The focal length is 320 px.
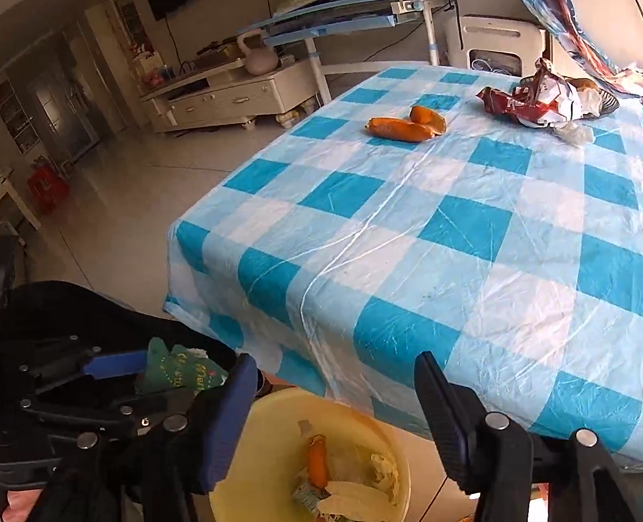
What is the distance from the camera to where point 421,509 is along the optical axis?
385 mm

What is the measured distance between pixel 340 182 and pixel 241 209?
0.09 m

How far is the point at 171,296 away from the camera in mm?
381

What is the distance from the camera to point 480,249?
18.5cm

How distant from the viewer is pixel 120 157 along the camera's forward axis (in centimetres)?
250.6

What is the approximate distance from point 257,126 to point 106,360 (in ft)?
5.78

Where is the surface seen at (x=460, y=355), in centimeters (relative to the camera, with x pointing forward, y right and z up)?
(14.2, 6.8, -4.6)

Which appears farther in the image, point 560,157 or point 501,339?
point 560,157

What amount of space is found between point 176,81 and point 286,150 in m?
2.10

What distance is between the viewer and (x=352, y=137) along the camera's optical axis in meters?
0.34

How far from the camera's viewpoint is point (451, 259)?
0.19 metres

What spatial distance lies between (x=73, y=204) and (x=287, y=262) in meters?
2.98

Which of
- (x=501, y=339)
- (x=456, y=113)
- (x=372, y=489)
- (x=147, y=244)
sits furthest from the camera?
(x=147, y=244)

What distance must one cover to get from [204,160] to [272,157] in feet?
4.78

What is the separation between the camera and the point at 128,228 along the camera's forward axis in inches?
54.40

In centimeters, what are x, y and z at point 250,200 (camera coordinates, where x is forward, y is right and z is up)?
(29.4, -6.7, 5.7)

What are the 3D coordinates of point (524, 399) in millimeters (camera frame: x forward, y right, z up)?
(118, 95, -64)

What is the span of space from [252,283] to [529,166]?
0.26 m

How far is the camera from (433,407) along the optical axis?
0.272 ft

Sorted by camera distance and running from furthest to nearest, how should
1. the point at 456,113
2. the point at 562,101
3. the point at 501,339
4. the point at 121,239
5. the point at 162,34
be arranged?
the point at 162,34, the point at 121,239, the point at 456,113, the point at 562,101, the point at 501,339

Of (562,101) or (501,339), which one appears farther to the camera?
(562,101)

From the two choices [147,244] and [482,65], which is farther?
[147,244]

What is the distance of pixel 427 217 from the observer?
219 mm
